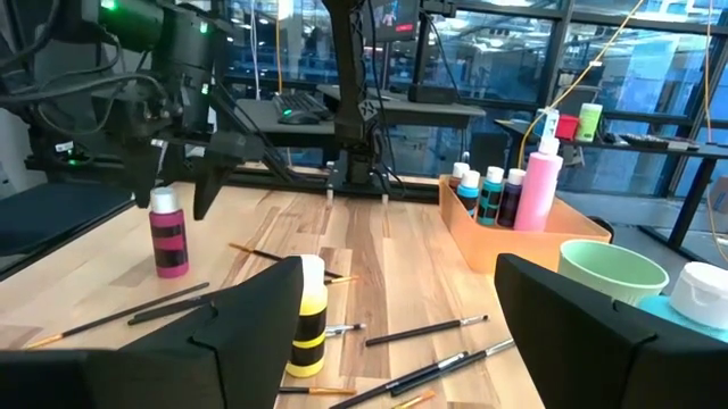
[request] In gripper-forward terms, how far away is the green cup at (x=626, y=272) from the tips? No need to be exact.
[reply] 8 inches.
[request] How much does the wrist need to advance for the fingertips to be even with the yellow bottle at (x=304, y=365)? No need to be exact.
[reply] 5 inches.
[request] What's the planar correction from the current tool axis to the green cup at (x=626, y=272)? No need to be exact.
[reply] Right by 9 inches, down by 5 inches.
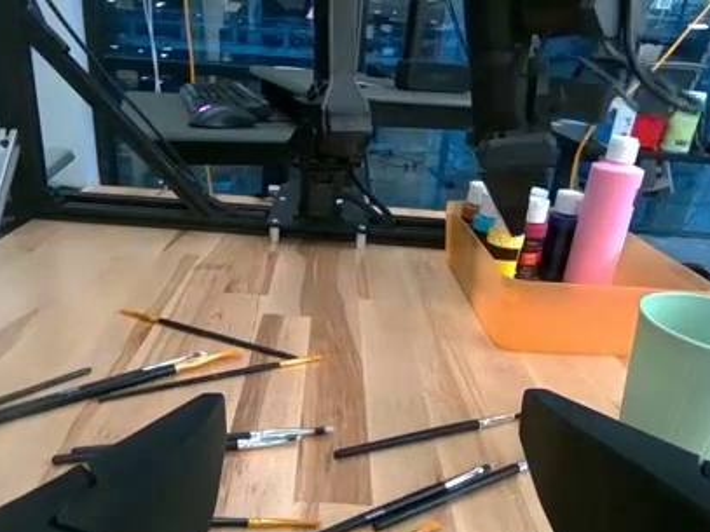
[request] In gripper-forward terms, how far away is the green cup at (x=709, y=393) from the tips? No need to be exact.
[reply] 6 inches.
